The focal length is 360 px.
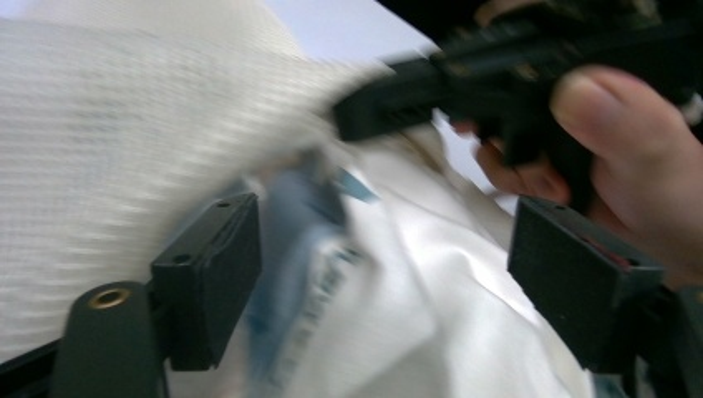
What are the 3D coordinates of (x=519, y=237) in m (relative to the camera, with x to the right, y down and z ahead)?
(0.045, 0.010, 0.096)

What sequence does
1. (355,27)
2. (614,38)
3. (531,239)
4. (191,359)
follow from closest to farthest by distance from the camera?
(191,359)
(531,239)
(614,38)
(355,27)

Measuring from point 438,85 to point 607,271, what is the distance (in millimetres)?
97

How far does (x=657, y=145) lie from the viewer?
0.122 metres

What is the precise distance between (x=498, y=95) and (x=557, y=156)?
4.3 cm

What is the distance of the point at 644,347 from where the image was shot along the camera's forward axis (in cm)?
6.4

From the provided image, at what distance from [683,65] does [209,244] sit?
0.575ft

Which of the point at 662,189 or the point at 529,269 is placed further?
the point at 662,189

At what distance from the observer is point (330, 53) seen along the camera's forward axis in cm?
37.8

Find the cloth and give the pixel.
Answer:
(440, 324)

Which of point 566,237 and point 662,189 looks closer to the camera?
point 566,237

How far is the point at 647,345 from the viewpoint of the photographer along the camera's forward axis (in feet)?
0.208

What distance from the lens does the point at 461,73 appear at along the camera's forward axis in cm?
13.8

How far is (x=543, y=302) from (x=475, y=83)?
0.089 metres

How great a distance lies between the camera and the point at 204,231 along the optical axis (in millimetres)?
79

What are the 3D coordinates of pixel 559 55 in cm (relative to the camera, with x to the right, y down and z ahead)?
(7.9, -5.5, 13.5)

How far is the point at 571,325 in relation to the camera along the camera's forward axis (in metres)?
0.076

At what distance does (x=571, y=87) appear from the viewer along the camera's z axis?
124 millimetres
